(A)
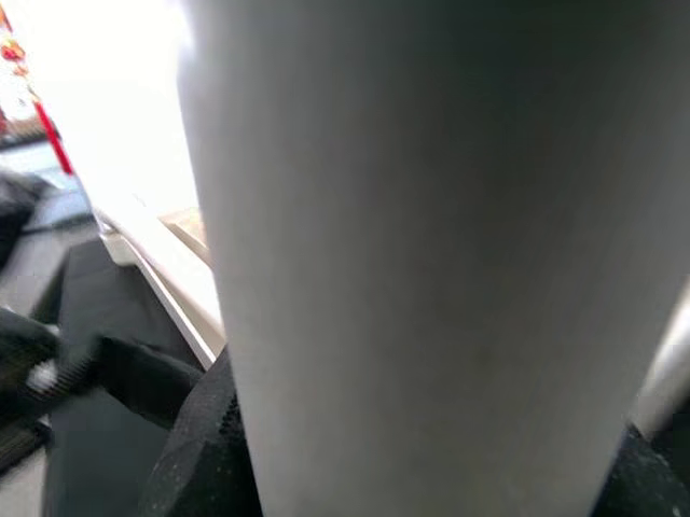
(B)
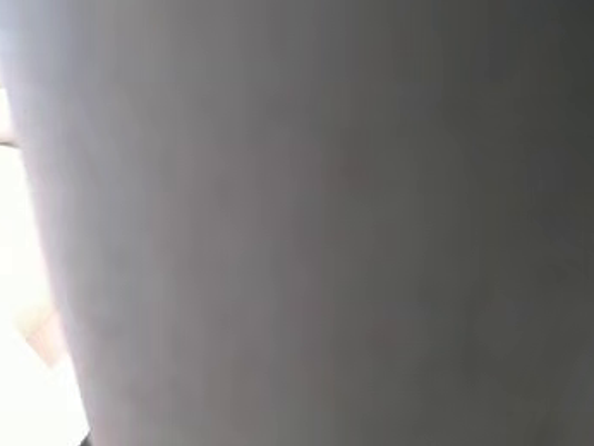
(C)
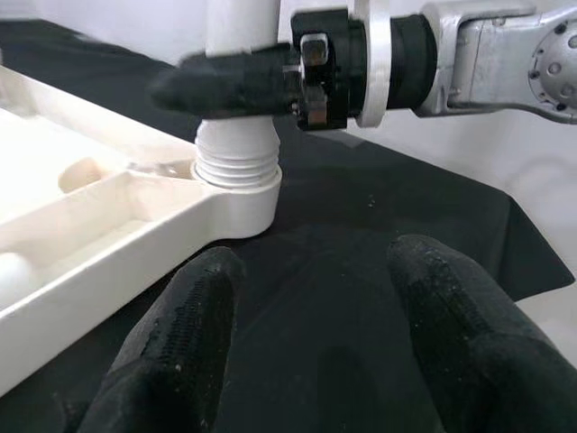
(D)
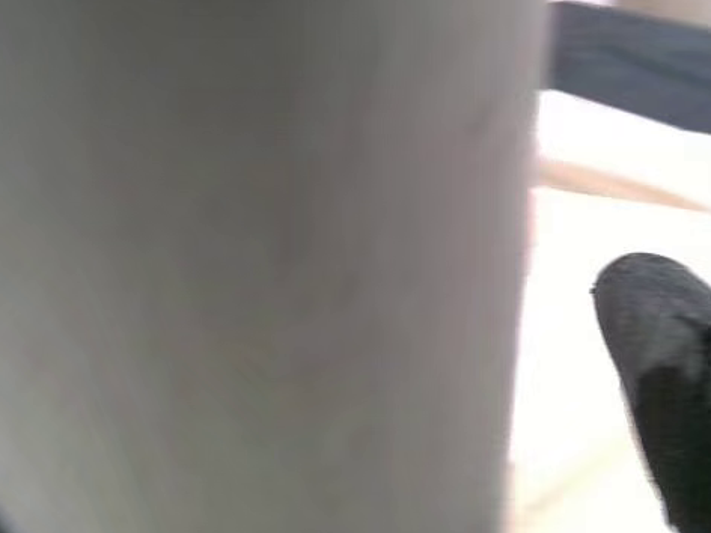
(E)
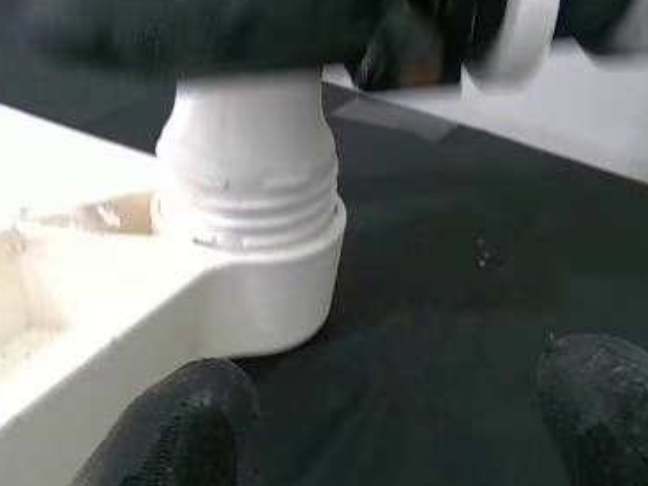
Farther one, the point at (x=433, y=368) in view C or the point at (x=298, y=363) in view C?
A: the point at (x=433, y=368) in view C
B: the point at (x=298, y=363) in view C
B
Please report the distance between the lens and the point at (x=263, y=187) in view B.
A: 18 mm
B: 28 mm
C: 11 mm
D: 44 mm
D
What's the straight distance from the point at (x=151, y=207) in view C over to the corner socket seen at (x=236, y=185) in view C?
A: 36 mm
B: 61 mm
B
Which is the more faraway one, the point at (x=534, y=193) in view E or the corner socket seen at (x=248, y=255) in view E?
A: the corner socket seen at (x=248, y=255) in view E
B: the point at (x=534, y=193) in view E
B
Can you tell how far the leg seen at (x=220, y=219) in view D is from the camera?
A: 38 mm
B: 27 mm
A
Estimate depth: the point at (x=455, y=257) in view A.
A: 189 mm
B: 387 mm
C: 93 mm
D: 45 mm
D
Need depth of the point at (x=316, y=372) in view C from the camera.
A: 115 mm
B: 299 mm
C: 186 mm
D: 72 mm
C
